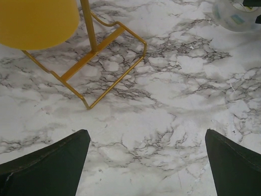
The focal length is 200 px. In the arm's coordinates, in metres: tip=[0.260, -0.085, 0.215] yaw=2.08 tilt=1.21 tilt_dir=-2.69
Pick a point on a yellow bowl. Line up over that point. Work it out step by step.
Yellow bowl: at (34, 13)
Spot straight below the gripper: (134, 158)
Gap right in the image ~ -0.089 m
Gap up in the image ~ 0.085 m
Image right, in the arm's axes = (cos(yaw), sin(yaw)) = (cos(2.08), sin(2.08)) = (-0.487, 0.873)
Image up, in the arm's axes = (-sin(yaw), cos(yaw)) = (-0.873, -0.487)
Move = gap right * image right + gap up * image up = -0.089 * (-0.487, 0.873) + 0.085 * (-0.873, -0.487) = (-0.031, -0.119) m
Target = tip + move = (0.260, -0.085) + (-0.031, -0.119) = (0.229, -0.204) m
Length of the move = sqrt((-0.031)**2 + (-0.119)**2) = 0.123 m
Lined up before the move (within 0.02 m)? 0.123 >= 0.02, so no
